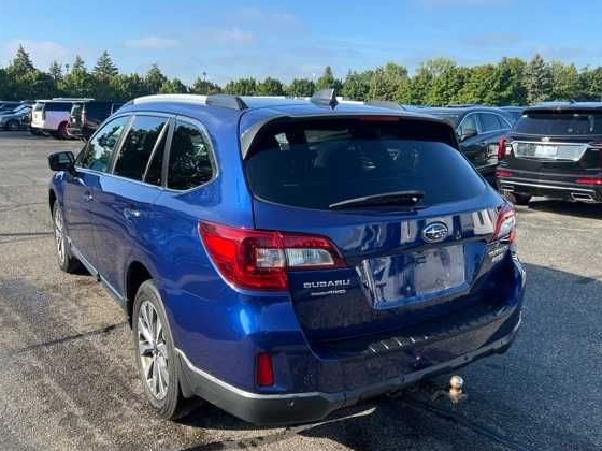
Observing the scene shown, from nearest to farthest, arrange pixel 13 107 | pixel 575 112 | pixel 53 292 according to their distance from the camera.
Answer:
pixel 53 292 → pixel 575 112 → pixel 13 107

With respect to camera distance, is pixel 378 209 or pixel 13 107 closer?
pixel 378 209

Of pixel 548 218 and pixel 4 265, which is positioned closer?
pixel 4 265

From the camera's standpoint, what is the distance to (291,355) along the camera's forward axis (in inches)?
95.9

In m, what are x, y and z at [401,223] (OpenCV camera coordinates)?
(0.46, -0.01, 2.69)

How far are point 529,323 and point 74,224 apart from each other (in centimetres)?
390

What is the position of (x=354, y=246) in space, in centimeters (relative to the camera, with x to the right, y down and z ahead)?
(23, 9, 254)

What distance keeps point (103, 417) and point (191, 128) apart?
1.71 m

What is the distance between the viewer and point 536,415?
3343 mm

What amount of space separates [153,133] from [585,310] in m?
3.89

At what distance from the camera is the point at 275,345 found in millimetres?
2415

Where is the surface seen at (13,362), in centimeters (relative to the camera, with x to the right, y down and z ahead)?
(-197, 94, 395)

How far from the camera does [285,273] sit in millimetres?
2455

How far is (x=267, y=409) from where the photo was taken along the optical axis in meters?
2.46

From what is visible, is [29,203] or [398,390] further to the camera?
[29,203]

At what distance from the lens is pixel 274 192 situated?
2.61 meters

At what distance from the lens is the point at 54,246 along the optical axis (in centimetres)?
711

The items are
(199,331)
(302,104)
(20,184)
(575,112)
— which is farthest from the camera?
(20,184)

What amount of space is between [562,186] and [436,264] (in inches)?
277

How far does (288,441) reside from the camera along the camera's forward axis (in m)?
3.07

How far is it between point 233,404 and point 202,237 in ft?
2.48

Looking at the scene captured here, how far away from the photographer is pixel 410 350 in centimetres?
270

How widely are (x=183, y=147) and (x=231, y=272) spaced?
105cm
